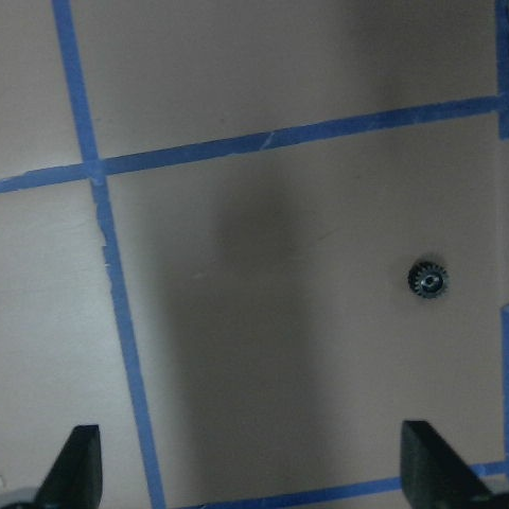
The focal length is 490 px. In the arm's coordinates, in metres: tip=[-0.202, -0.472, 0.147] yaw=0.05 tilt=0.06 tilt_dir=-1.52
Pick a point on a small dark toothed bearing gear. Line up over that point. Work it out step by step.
Small dark toothed bearing gear: at (429, 280)
Going straight down, the gripper lands at: (230, 306)
Gap right in the image ~ 0.122 m
Gap up in the image ~ 0.016 m
Image right, in the arm's axes = (cos(yaw), sin(yaw)) = (cos(0.05), sin(0.05)) = (0.999, 0.050)
Image up, in the arm's axes = (-sin(yaw), cos(yaw)) = (-0.050, 0.999)
Move = gap right * image right + gap up * image up = 0.122 * (0.999, 0.050) + 0.016 * (-0.050, 0.999) = (0.121, 0.022) m
Goal = tip + move = (-0.202, -0.472) + (0.121, 0.022) = (-0.081, -0.450) m
Length of the move = sqrt(0.121**2 + 0.022**2) = 0.123 m
Lined up before moving (within 0.02 m)? 0.123 >= 0.02, so no
